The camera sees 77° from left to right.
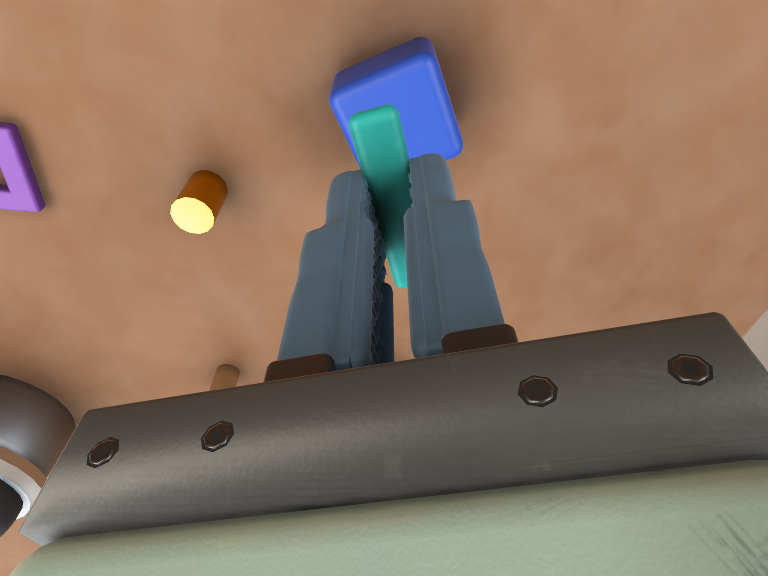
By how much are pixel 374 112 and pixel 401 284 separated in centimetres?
5.8

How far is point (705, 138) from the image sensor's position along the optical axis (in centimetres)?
25.6

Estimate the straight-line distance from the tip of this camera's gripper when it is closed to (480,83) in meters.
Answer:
0.122

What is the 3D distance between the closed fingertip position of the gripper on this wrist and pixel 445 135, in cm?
8.3

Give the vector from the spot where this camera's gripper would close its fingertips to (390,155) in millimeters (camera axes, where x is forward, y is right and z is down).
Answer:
(-16, -2, -11)

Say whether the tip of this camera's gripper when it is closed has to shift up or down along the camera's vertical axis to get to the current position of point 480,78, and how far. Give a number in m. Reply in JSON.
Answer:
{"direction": "up", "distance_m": 0.075}

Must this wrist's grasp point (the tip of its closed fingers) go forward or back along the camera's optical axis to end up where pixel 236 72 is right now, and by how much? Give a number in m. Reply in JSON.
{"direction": "forward", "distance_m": 0.083}

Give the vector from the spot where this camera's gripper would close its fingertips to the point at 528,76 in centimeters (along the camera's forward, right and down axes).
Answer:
(8.5, 6.6, -7.6)

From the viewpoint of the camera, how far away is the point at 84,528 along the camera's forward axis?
0.203 feet

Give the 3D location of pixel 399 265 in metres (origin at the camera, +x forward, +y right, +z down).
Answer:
(0.160, 0.005, -0.007)

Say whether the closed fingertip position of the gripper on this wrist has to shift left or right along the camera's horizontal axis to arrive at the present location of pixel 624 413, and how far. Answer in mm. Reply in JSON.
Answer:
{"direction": "right", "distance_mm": 24}

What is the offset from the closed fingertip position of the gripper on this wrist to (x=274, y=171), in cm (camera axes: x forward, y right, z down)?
(11.7, -6.4, -3.8)

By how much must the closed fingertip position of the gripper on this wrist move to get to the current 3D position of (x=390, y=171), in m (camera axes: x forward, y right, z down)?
(-0.013, -0.002, -0.007)

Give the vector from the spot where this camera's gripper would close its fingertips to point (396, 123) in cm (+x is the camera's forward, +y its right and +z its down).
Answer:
(-2.1, 0.0, -1.8)

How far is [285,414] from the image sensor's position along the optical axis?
6.7cm

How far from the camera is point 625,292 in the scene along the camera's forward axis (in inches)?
12.80

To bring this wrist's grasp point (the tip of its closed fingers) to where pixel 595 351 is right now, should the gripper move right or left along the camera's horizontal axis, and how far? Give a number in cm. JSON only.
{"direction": "right", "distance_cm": 2.4}

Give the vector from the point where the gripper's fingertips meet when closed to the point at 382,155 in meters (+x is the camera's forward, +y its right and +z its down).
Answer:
(-0.016, -0.004, -0.010)
